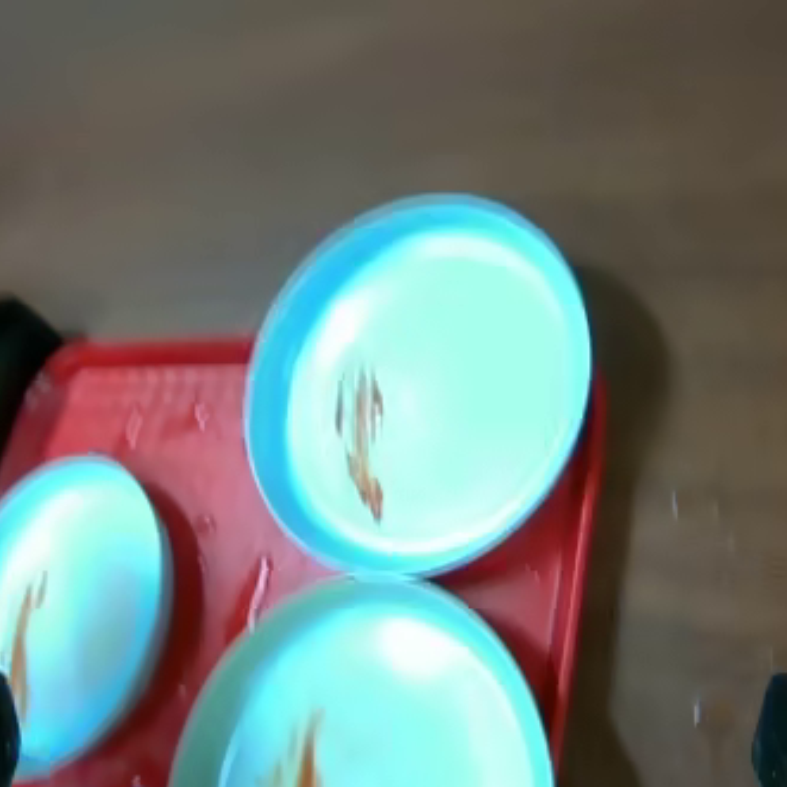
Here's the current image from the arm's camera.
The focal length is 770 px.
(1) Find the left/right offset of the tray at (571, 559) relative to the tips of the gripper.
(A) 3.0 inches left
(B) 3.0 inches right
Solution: (B)
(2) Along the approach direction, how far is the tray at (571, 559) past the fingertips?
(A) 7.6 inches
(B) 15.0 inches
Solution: (A)
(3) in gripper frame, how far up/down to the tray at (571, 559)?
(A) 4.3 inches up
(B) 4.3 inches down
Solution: (B)
